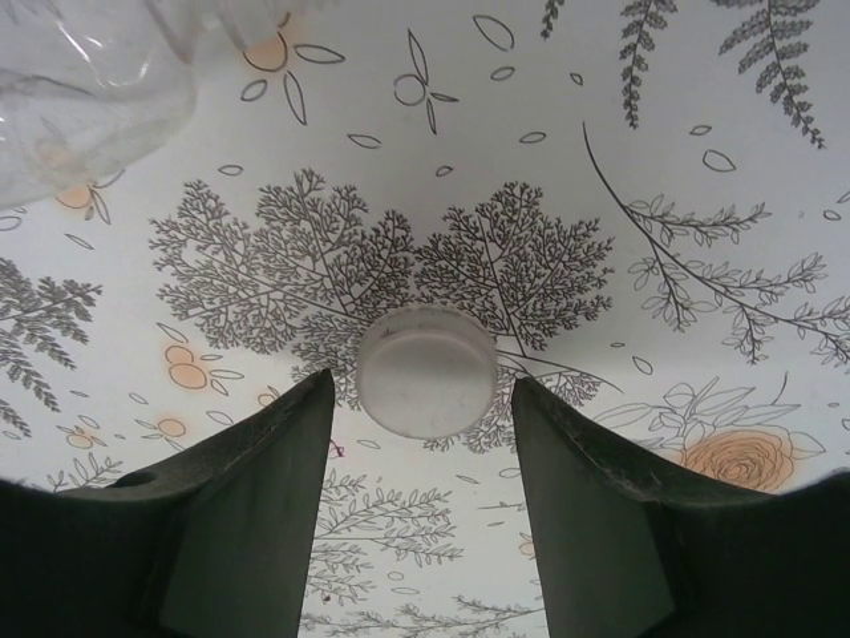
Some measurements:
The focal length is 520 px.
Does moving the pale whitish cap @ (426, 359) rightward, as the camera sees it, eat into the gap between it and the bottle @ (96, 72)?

no

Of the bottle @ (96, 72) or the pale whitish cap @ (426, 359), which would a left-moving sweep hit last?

the bottle

